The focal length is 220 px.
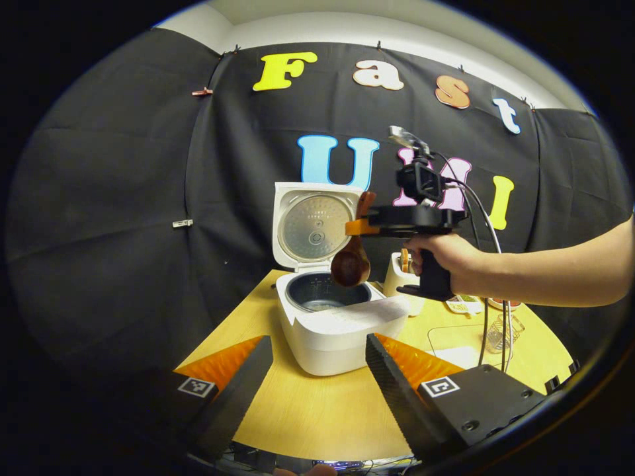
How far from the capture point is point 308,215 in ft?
1.676

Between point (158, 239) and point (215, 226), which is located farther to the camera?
point (215, 226)

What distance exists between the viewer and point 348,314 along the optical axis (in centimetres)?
34.7

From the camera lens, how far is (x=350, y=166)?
2.584 ft

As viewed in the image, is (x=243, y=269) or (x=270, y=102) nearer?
(x=270, y=102)

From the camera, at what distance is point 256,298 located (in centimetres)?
64.4

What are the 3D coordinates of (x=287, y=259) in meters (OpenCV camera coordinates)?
(-0.078, 0.063, 0.544)

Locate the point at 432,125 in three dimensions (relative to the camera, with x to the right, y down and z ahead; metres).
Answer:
(0.495, -0.557, 0.695)

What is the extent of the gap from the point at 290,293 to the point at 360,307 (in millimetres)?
180

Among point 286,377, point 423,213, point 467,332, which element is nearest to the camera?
point 423,213

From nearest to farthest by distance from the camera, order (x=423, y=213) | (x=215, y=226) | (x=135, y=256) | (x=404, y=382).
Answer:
(x=404, y=382) → (x=423, y=213) → (x=135, y=256) → (x=215, y=226)

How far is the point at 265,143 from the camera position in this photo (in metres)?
0.785

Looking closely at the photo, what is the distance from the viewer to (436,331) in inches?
19.58

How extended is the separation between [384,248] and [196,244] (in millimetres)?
849

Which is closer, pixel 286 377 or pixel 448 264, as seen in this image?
pixel 448 264

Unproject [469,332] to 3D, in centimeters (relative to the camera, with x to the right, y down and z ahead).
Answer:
(46.5, 32.3, 45.7)

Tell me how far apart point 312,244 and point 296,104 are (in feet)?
2.226

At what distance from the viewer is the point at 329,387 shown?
31.7cm

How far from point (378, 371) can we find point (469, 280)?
0.176m

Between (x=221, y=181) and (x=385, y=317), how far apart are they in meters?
0.861

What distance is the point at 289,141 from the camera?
775 millimetres

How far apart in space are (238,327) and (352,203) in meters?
0.471

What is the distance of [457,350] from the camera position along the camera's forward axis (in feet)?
1.288
